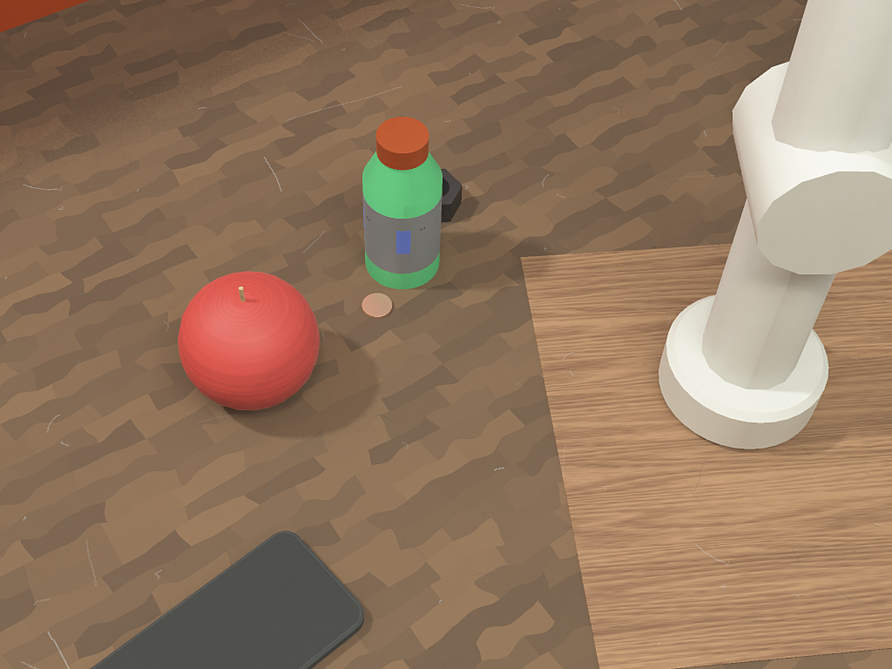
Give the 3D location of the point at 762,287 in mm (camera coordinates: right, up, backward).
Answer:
(160, 23, -618)

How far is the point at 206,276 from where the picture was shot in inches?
30.15

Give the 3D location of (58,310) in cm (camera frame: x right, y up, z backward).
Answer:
(-23.6, 1.5, -74.6)

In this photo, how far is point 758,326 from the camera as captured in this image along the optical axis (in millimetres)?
640

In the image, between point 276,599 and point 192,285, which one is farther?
point 192,285

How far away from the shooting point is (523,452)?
0.69 m

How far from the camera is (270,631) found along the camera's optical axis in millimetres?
615

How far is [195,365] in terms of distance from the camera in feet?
2.18

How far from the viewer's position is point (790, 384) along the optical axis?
684 millimetres

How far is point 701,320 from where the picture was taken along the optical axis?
27.96 inches

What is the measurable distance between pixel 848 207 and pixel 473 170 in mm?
329

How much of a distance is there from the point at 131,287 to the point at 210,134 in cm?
14.1

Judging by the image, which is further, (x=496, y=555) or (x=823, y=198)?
(x=496, y=555)

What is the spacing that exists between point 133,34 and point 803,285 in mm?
541

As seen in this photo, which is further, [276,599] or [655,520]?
[655,520]

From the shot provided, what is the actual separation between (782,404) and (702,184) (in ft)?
0.68

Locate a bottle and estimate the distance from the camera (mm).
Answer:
(402, 206), 705 mm

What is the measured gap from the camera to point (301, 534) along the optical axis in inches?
25.92
